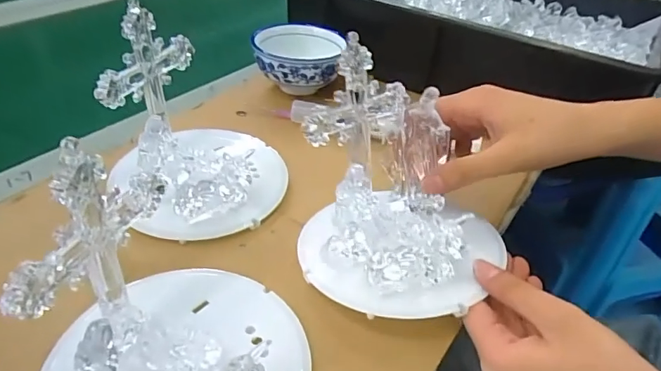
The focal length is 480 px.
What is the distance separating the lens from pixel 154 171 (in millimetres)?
327

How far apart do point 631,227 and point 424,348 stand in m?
1.04

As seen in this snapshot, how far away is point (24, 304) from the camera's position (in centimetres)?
17.9

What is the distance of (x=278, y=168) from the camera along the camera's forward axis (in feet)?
1.25

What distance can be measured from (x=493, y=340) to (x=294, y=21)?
417 mm

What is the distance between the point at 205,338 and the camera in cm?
24.9

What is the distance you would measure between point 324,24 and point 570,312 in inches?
15.78

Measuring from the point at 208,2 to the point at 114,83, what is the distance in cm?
51.5

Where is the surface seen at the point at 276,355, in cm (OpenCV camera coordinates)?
(-2.8, 9.0, 25.3)

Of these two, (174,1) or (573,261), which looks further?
(573,261)

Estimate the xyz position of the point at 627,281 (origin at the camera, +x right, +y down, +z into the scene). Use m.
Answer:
(0.690, 0.223, 1.110)

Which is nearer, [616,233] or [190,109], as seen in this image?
[190,109]

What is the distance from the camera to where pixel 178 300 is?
10.86 inches

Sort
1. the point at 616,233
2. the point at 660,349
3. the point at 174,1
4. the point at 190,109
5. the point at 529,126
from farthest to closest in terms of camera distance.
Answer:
the point at 616,233 → the point at 174,1 → the point at 190,109 → the point at 660,349 → the point at 529,126

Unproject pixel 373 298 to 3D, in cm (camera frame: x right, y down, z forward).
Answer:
(2.4, 6.4, 26.8)

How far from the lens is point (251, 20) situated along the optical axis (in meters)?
0.74

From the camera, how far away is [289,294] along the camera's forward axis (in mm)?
286

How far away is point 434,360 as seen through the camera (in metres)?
0.26

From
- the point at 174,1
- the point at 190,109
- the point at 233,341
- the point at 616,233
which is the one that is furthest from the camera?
the point at 616,233

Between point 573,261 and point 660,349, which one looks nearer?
point 660,349

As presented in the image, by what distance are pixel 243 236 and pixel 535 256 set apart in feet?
3.19

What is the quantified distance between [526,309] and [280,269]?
145 millimetres

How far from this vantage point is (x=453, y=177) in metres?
0.31
